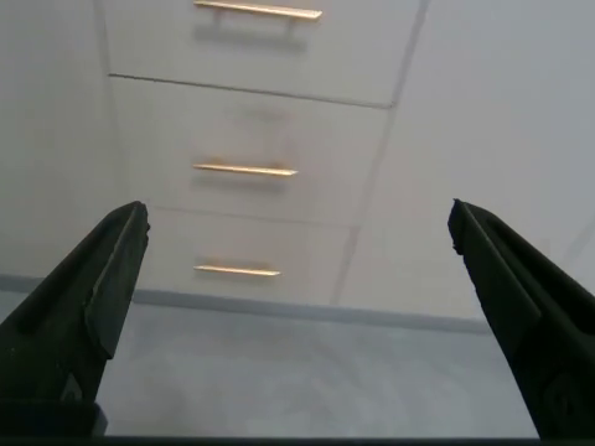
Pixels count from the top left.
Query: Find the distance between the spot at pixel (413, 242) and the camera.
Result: 76 cm
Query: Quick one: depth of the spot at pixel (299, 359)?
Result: 88 cm
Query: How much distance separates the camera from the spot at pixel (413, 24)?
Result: 51 cm
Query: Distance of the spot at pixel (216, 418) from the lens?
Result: 77 cm
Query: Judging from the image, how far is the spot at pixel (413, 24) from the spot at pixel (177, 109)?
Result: 34 cm
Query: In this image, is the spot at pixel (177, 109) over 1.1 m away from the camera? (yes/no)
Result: No
